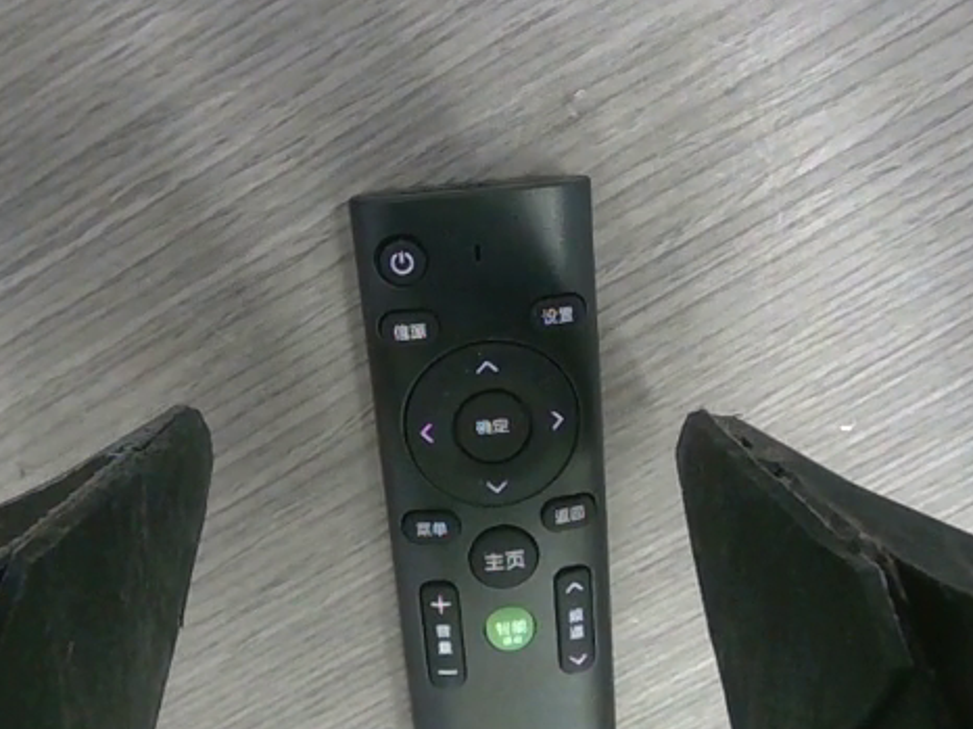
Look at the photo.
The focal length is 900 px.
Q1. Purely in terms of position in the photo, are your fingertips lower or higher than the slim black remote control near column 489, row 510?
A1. Higher.

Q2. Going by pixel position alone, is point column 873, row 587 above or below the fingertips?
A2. Below.

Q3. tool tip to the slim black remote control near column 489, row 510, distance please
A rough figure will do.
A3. 18 millimeters.

